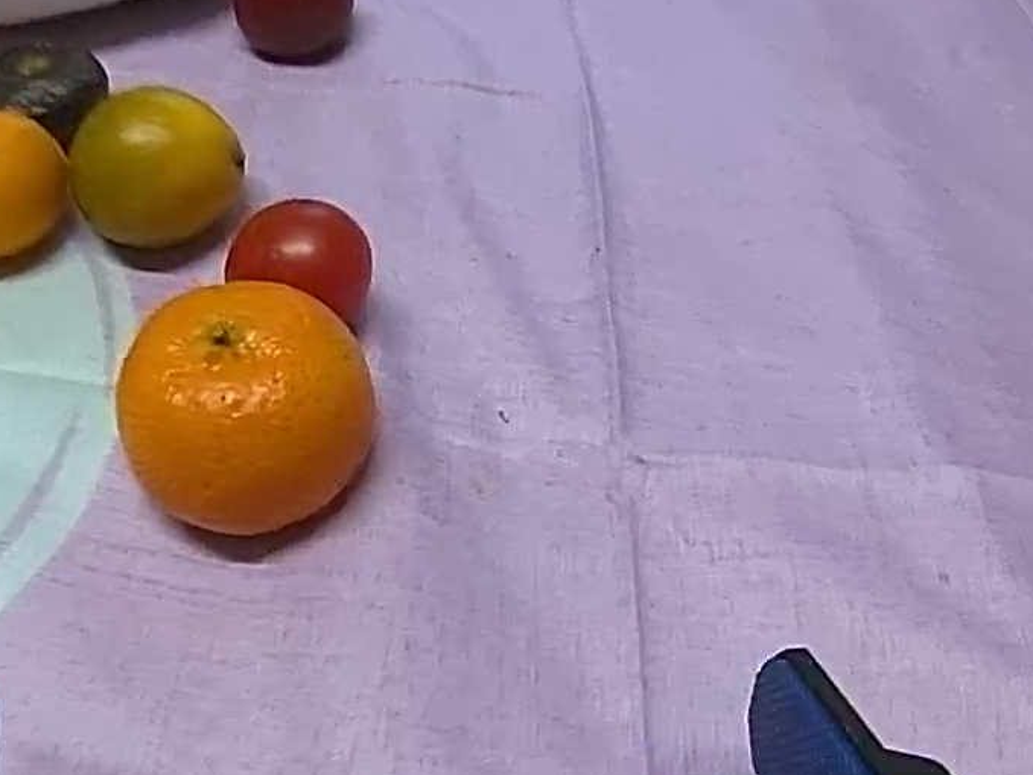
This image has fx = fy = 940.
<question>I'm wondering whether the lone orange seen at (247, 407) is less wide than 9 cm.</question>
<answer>Yes.</answer>
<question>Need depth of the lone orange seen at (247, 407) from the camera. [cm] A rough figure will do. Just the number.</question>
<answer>15</answer>
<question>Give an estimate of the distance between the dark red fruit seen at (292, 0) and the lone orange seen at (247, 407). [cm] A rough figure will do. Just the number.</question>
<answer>17</answer>
